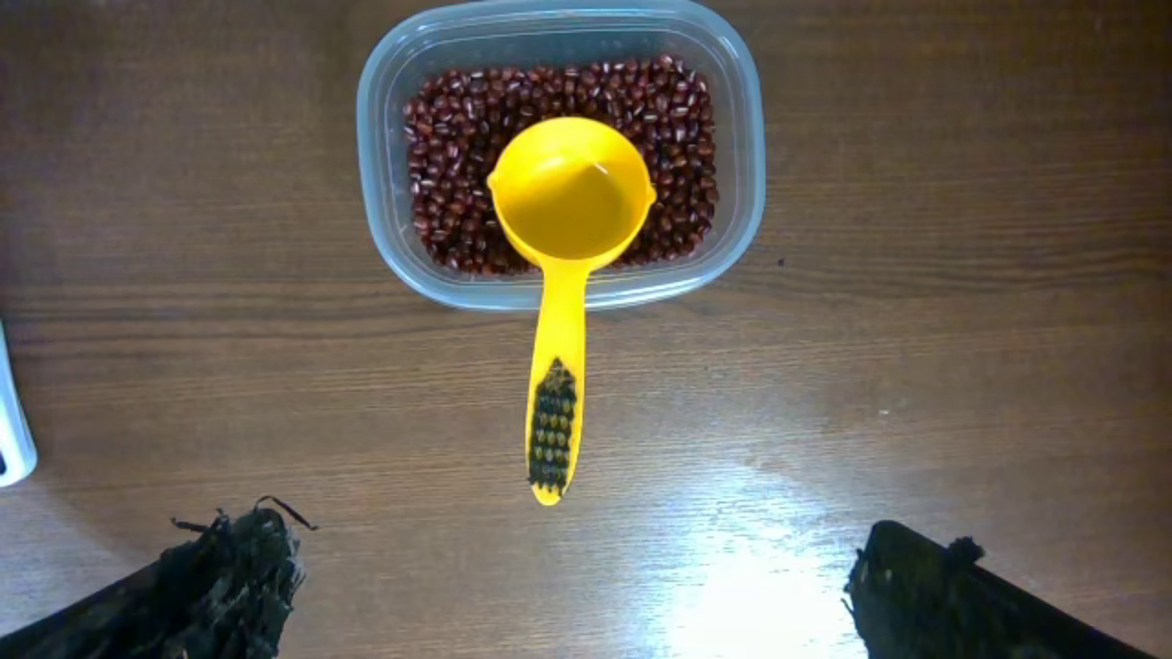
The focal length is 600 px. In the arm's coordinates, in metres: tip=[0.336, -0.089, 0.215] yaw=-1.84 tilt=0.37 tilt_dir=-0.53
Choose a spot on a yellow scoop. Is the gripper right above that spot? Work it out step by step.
Yellow scoop: pixel (572, 189)
Where the gripper would land: (550, 408)
Gap right in the picture ≈ 0.011 m
Gap up in the picture ≈ 0.082 m
Picture right, in the arm's axes = (cos(yaw), sin(yaw)) = (cos(-1.84), sin(-1.84)) = (-0.266, -0.964)
Picture up, in the arm's axes = (-sin(yaw), cos(yaw)) = (0.964, -0.266)
Move = gap right * picture right + gap up * picture up = 0.011 * (-0.266, -0.964) + 0.082 * (0.964, -0.266) = (0.076, -0.032) m
New position = tip + move = (0.336, -0.089) + (0.076, -0.032) = (0.412, -0.121) m
Length of the move = sqrt(0.076^2 + (-0.032)^2) = 0.082 m
Lined up (within 0.02 m)? 0.082 >= 0.02, so no
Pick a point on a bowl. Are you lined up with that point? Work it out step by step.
Bowl: pixel (495, 33)
Where the gripper would land: (550, 408)
Gap right in the picture ≈ -0.021 m
Gap up in the picture ≈ 0.140 m
Picture right, in the arm's axes = (cos(yaw), sin(yaw)) = (cos(-1.84), sin(-1.84)) = (-0.266, -0.964)
Picture up, in the arm's axes = (-sin(yaw), cos(yaw)) = (0.964, -0.266)
Move = gap right * picture right + gap up * picture up = -0.021 * (-0.266, -0.964) + 0.140 * (0.964, -0.266) = (0.141, -0.017) m
New position = tip + move = (0.336, -0.089) + (0.141, -0.017) = (0.477, -0.106) m
Length of the move = sqrt(0.141^2 + (-0.017)^2) = 0.142 m
Lined up (within 0.02 m)? 0.142 >= 0.02, so no
